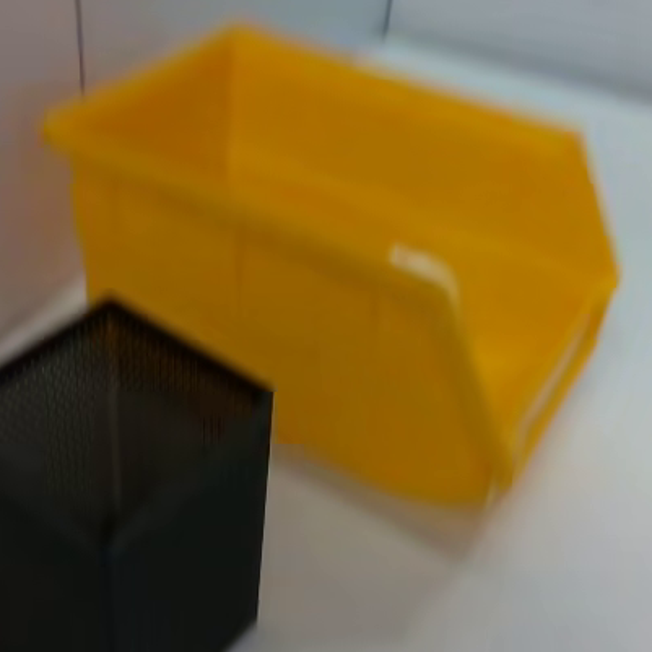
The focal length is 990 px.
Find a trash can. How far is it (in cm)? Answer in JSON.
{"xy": [337, 295], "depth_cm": 36.7}
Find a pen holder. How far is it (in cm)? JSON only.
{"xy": [111, 508], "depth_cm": 26.3}
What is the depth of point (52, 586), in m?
0.286
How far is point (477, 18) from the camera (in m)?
0.804
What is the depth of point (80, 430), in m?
0.301
